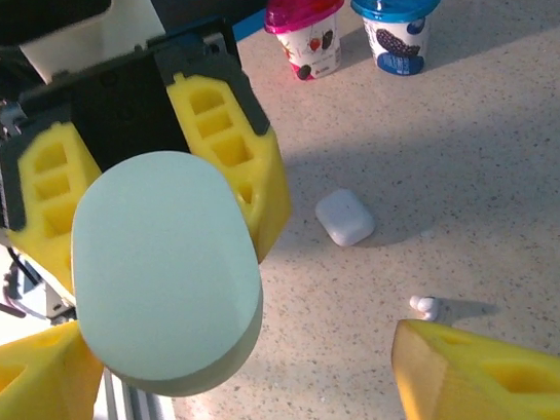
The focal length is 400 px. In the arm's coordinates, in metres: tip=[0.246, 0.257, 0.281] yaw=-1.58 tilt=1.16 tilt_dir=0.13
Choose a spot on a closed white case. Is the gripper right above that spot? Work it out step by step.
Closed white case: at (344, 217)
Spot straight below the gripper: (248, 341)
Error right in the image ≈ 0.019 m
Error up in the image ≈ 0.194 m
Image right, in the arm's axes = (cos(yaw), sin(yaw)) = (cos(-1.58), sin(-1.58)) = (-0.009, -1.000)
Image up, in the arm's axes = (-sin(yaw), cos(yaw)) = (1.000, -0.009)
Move = error right · image right + error up · image up = 0.019 · (-0.009, -1.000) + 0.194 · (1.000, -0.009) = (0.194, -0.021) m
New position = tip + move = (0.246, 0.257) + (0.194, -0.021) = (0.440, 0.236) m
Distance to move = √(0.194² + (-0.021)²) = 0.195 m
Lined up (within 0.02 m)? 0.195 ≥ 0.02, so no
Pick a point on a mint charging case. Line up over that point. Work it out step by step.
Mint charging case: at (164, 270)
Spot straight below the gripper: (248, 341)
Error right in the image ≈ -0.012 m
Error up in the image ≈ 0.011 m
Image right, in the arm's axes = (cos(yaw), sin(yaw)) = (cos(-1.58), sin(-1.58)) = (-0.009, -1.000)
Image up, in the arm's axes = (-sin(yaw), cos(yaw)) = (1.000, -0.009)
Move = error right · image right + error up · image up = -0.012 · (-0.009, -1.000) + 0.011 · (1.000, -0.009) = (0.011, 0.012) m
New position = tip + move = (0.246, 0.257) + (0.011, 0.012) = (0.257, 0.269) m
Distance to move = √(0.011² + 0.012²) = 0.016 m
Already lined up (within 0.02 m)? 0.016 < 0.02, so yes
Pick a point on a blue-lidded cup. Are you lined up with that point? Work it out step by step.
Blue-lidded cup: at (398, 13)
Spot straight below the gripper: (248, 341)
Error right in the image ≈ 0.117 m
Error up in the image ≈ 0.382 m
Image right, in the arm's axes = (cos(yaw), sin(yaw)) = (cos(-1.58), sin(-1.58)) = (-0.009, -1.000)
Image up, in the arm's axes = (-sin(yaw), cos(yaw)) = (1.000, -0.009)
Move = error right · image right + error up · image up = 0.117 · (-0.009, -1.000) + 0.382 · (1.000, -0.009) = (0.381, -0.120) m
New position = tip + move = (0.246, 0.257) + (0.381, -0.120) = (0.627, 0.137) m
Distance to move = √(0.381² + (-0.120)²) = 0.399 m
Lined up (within 0.02 m)? 0.399 ≥ 0.02, so no
